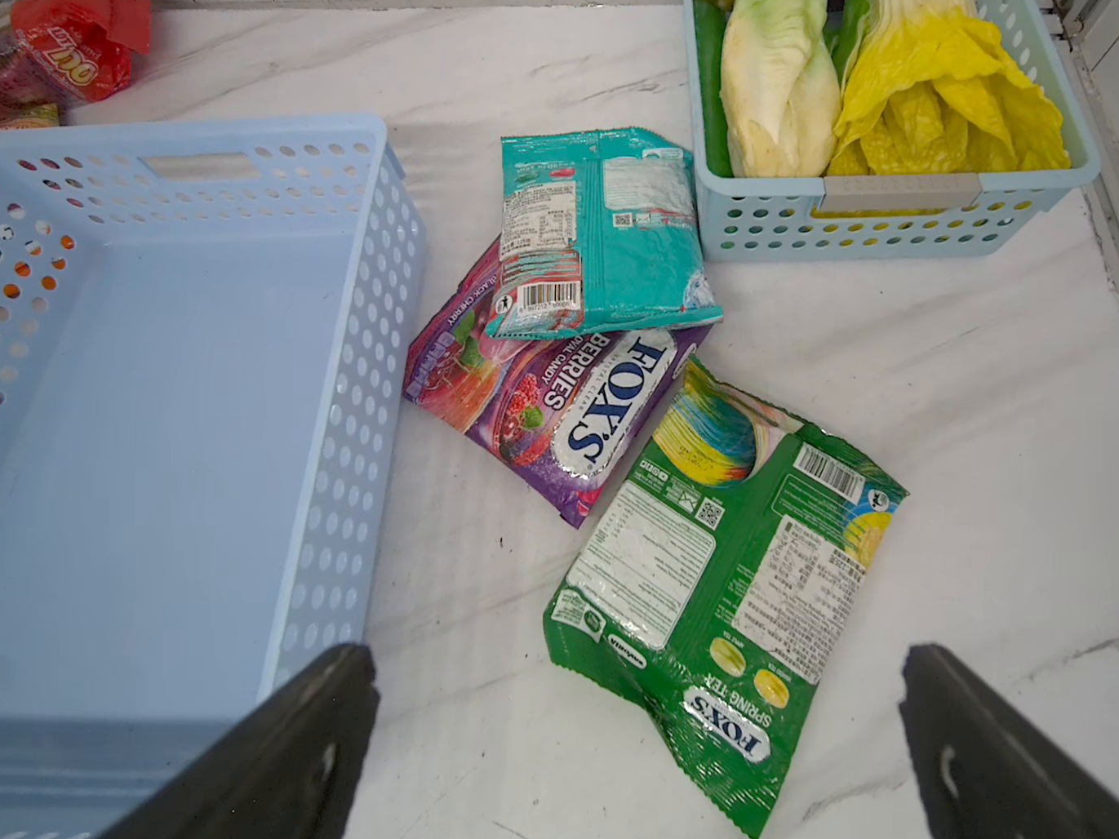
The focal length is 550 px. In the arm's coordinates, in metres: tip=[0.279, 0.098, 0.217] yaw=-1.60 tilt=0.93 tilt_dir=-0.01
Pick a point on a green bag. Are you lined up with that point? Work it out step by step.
Green bag: pixel (722, 583)
Where the gripper would land if it went straight down: (647, 664)
Error right in the picture ≈ 0.038 m
Error up in the picture ≈ 0.034 m
Picture right, in the arm's axes = (cos(yaw), sin(yaw)) = (cos(-1.60), sin(-1.60)) = (-0.029, -1.000)
Picture up, in the arm's axes = (-sin(yaw), cos(yaw)) = (1.000, -0.029)
Move = error right × picture right + error up × picture up = 0.038 × (-0.029, -1.000) + 0.034 × (1.000, -0.029) = (0.033, -0.039) m
Target = tip + move = (0.279, 0.098) + (0.033, -0.039) = (0.312, 0.059) m
Distance to move = √(0.033² + (-0.039)²) = 0.051 m
Lined up (within 0.02 m)? 0.051 ≥ 0.02, so no
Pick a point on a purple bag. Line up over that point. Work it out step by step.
Purple bag: pixel (554, 405)
Where the gripper would land if it went straight down: (647, 664)
Error right in the picture ≈ -0.053 m
Error up in the picture ≈ 0.121 m
Picture right, in the arm's axes = (cos(yaw), sin(yaw)) = (cos(-1.60), sin(-1.60)) = (-0.029, -1.000)
Picture up, in the arm's axes = (-sin(yaw), cos(yaw)) = (1.000, -0.029)
Move = error right × picture right + error up × picture up = -0.053 × (-0.029, -1.000) + 0.121 × (1.000, -0.029) = (0.123, 0.049) m
Target = tip + move = (0.279, 0.098) + (0.123, 0.049) = (0.402, 0.147) m
Distance to move = √(0.123² + 0.049²) = 0.132 m
Lined up already (within 0.02 m)? 0.132 ≥ 0.02, so no
